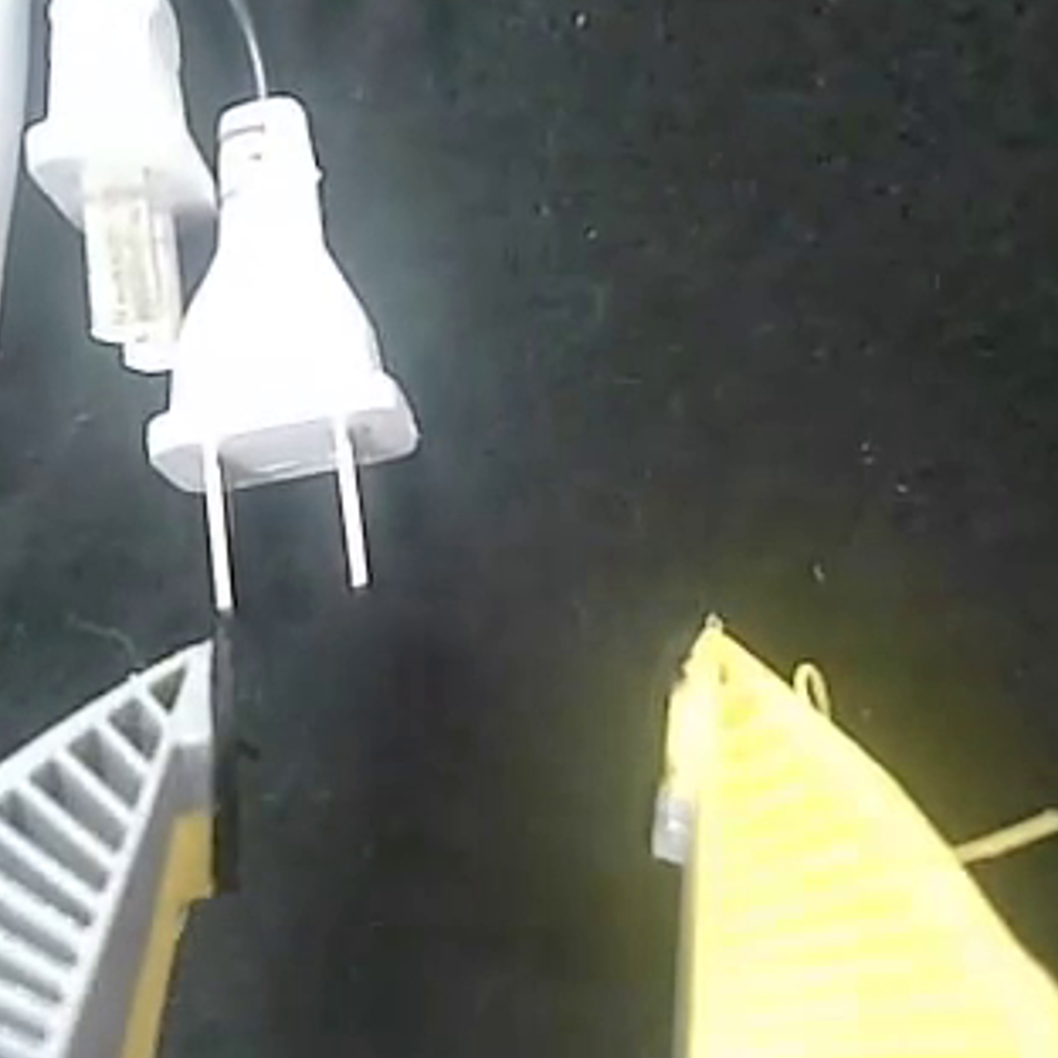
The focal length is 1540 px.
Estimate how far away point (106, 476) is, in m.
0.151
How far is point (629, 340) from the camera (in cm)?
15.3
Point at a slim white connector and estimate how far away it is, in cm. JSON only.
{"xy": [110, 154], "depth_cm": 13.8}
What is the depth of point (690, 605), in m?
0.147
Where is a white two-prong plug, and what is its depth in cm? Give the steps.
Location: (283, 391)
Endpoints: (170, 393), (372, 322)
Span in pixels = √((372 - 170)² + (393 - 322)²) = 214 px
Real span ≈ 2.0 cm
Depth = focal length × real span / span in pixels = 1540 × 2.0 / 214 = 14.4 cm
